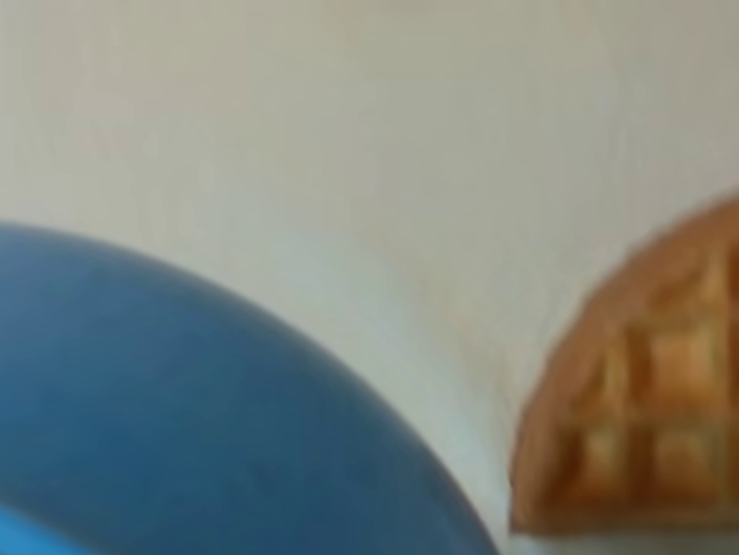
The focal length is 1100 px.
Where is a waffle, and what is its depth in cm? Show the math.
Pixel: (687, 407)
Edges: (682, 225), (682, 526)
Span in pixels = 526 − 225 = 301 px
True span ≈ 7.1 cm
Distance from the camera = focal length × true span / span in pixels = 1100 × 7.1 / 301 = 25.9 cm
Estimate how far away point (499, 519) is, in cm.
29.5
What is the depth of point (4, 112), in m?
0.29
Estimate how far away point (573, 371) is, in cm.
26.1
